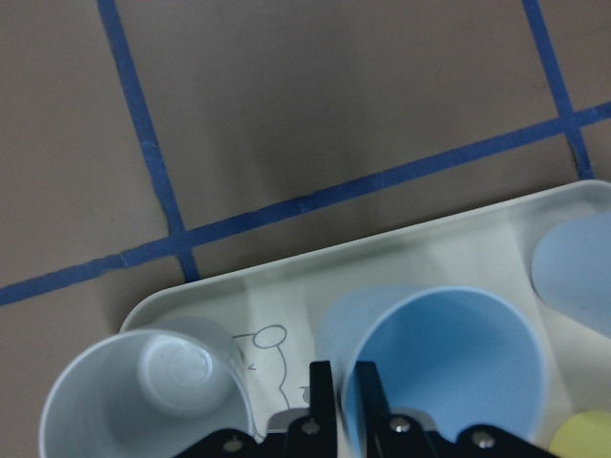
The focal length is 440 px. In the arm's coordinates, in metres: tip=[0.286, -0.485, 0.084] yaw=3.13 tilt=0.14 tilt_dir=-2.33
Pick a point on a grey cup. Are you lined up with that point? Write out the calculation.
Grey cup: at (144, 402)
Spot straight below the gripper: (321, 344)
Error right in the image: about -0.088 m
Error up in the image: about -0.027 m
Image right, in the arm's axes = (cos(yaw), sin(yaw)) = (cos(3.13), sin(3.13)) = (-1.000, 0.012)
Image up, in the arm's axes = (-sin(yaw), cos(yaw)) = (-0.012, -1.000)
Move = error right * image right + error up * image up = -0.088 * (-1.000, 0.012) + (-0.027) * (-0.012, -1.000) = (0.088, 0.026) m
New position = tip + move = (0.286, -0.485) + (0.088, 0.026) = (0.374, -0.459) m
Length of the move = sqrt(0.088^2 + 0.026^2) = 0.092 m
Lined up (within 0.02 m)? 0.092 >= 0.02, so no
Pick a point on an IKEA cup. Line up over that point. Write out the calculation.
IKEA cup: at (449, 373)
Spot straight below the gripper: (321, 344)
Error right in the image: about 0.058 m
Error up in the image: about -0.010 m
Image right, in the arm's axes = (cos(yaw), sin(yaw)) = (cos(3.13), sin(3.13)) = (-1.000, 0.012)
Image up, in the arm's axes = (-sin(yaw), cos(yaw)) = (-0.012, -1.000)
Move = error right * image right + error up * image up = 0.058 * (-1.000, 0.012) + (-0.010) * (-0.012, -1.000) = (-0.058, 0.011) m
New position = tip + move = (0.286, -0.485) + (-0.058, 0.011) = (0.228, -0.474) m
Length of the move = sqrt((-0.058)^2 + 0.011^2) = 0.059 m
Lined up before the move (within 0.02 m)? 0.059 >= 0.02, so no
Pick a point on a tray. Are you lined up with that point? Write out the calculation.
Tray: at (382, 250)
Spot straight below the gripper: (321, 344)
Error right in the image: about 0.036 m
Error up in the image: about 0.045 m
Image right, in the arm's axes = (cos(yaw), sin(yaw)) = (cos(3.13), sin(3.13)) = (-1.000, 0.012)
Image up, in the arm's axes = (-sin(yaw), cos(yaw)) = (-0.012, -1.000)
Move = error right * image right + error up * image up = 0.036 * (-1.000, 0.012) + 0.045 * (-0.012, -1.000) = (-0.037, -0.045) m
New position = tip + move = (0.286, -0.485) + (-0.037, -0.045) = (0.249, -0.530) m
Length of the move = sqrt((-0.037)^2 + (-0.045)^2) = 0.058 m
Lined up (within 0.02 m)? 0.058 >= 0.02, so no
